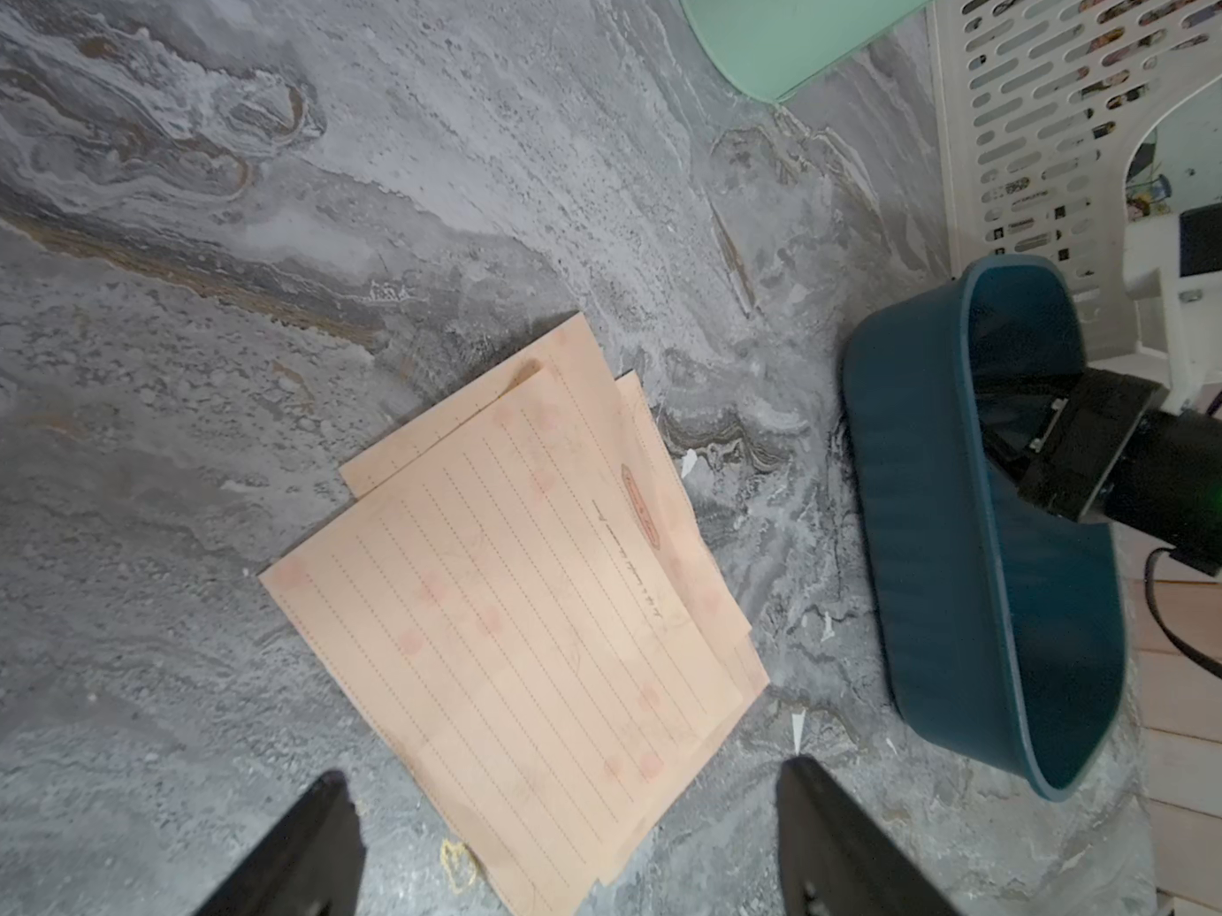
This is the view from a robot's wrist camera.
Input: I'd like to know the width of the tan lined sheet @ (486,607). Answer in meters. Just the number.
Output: 0.108
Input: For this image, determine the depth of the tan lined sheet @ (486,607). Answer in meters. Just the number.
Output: 0.189
